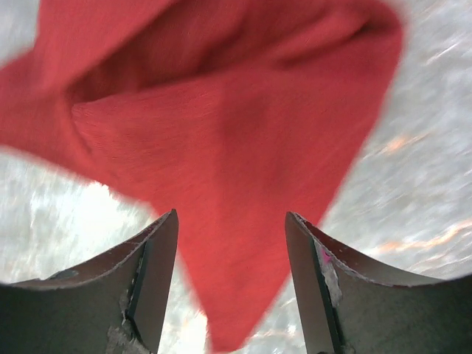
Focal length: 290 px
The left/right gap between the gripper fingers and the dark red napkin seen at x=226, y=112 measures 0.4 centimetres to the left.
